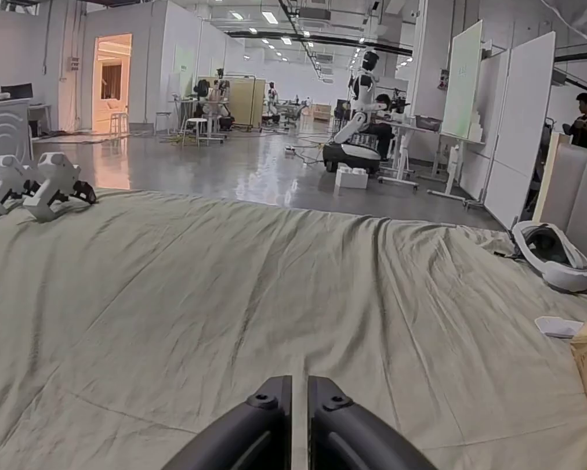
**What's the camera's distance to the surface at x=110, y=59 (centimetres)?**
594 centimetres

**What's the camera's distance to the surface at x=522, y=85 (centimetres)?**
233 centimetres

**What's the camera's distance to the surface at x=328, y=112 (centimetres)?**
635 centimetres

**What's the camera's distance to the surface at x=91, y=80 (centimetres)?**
580 centimetres

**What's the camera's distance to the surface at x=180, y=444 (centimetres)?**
27 centimetres

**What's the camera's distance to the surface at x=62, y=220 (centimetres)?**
73 centimetres

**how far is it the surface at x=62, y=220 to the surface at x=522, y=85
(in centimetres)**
338 centimetres

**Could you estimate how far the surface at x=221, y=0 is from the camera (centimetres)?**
616 centimetres

